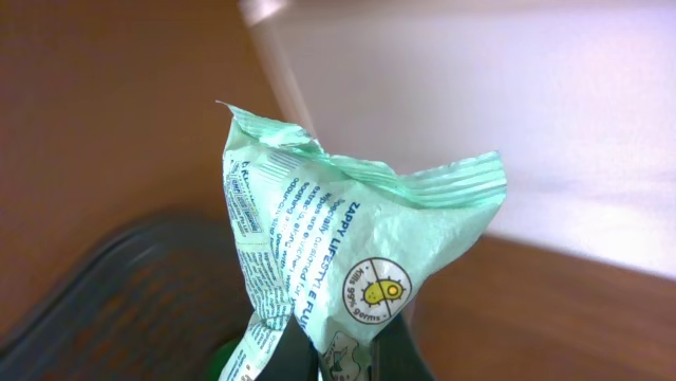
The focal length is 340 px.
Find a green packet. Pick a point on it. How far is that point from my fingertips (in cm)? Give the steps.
Where the fingertips would meet: at (335, 313), depth ≈ 9.5 cm
Green packet: at (349, 229), depth ≈ 7.1 cm
Forward = object depth - fingertip depth = 7.1 - 9.5 = -2.4 cm
Right of the fingertips ≈ 0.3 cm
Down from the fingertips ≈ -2.6 cm
Straight-line distance = √(forward² + right² + down²) = √((-2.4)² + 0.3² + (-2.6)²) = 3.6 cm
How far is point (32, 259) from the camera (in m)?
0.297
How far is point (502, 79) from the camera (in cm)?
41.5
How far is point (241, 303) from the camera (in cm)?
41.0
